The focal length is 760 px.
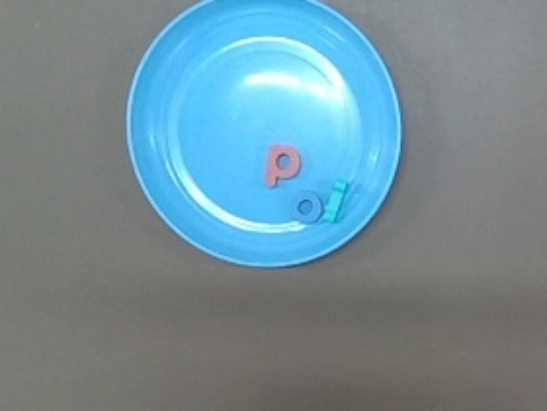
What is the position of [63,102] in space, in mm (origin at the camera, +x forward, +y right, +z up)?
(608, -154, 75)

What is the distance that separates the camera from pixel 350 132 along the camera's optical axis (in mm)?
569

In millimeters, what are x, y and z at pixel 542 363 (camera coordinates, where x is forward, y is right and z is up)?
(565, 211, -123)

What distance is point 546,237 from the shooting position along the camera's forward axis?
0.558 metres

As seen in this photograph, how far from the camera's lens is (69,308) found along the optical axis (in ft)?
2.036

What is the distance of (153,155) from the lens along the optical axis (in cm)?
58.4

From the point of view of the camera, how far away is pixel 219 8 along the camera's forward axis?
0.566 meters

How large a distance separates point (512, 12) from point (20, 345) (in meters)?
0.459

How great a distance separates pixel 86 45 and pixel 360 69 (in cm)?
20.5

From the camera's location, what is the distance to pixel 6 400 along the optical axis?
635mm

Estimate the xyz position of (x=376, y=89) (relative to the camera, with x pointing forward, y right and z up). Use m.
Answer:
(0.554, 0.076, 0.084)

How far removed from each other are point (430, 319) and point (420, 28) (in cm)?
22.0

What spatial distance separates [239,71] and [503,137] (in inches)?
7.95

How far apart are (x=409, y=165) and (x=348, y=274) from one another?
0.096 metres

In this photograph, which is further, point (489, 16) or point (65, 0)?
point (65, 0)

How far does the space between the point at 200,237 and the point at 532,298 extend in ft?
0.846

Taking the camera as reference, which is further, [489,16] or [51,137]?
[51,137]

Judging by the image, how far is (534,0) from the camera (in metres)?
0.547

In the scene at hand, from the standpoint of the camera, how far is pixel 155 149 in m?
0.584

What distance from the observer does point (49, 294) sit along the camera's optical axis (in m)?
0.622
